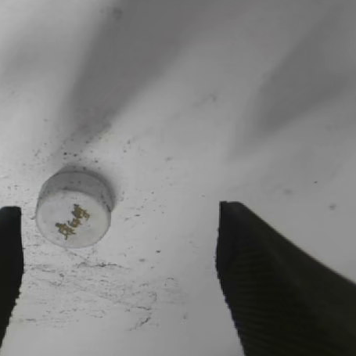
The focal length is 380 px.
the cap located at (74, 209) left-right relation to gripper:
left
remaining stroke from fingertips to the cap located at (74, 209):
0.02m
